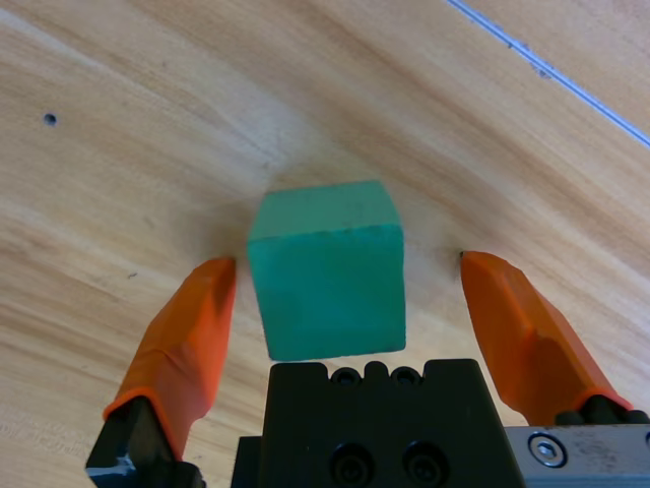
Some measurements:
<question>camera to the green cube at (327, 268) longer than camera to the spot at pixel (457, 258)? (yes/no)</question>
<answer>no</answer>
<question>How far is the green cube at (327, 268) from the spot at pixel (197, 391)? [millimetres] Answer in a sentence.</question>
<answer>distance from the green cube at (327, 268) to the spot at pixel (197, 391) is roughly 47 mm</answer>
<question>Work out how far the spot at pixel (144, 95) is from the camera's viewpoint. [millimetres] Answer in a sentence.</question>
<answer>In this image, the depth of the spot at pixel (144, 95) is roughly 123 mm.</answer>
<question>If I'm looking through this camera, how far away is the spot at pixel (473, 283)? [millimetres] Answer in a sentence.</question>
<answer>The distance between the lens and the spot at pixel (473, 283) is 130 mm.</answer>
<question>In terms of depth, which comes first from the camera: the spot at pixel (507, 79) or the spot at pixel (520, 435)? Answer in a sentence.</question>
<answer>Between the spot at pixel (507, 79) and the spot at pixel (520, 435), the one closer to the camera is the spot at pixel (520, 435).</answer>
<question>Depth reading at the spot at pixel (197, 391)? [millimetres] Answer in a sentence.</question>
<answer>The depth of the spot at pixel (197, 391) is 104 mm.</answer>
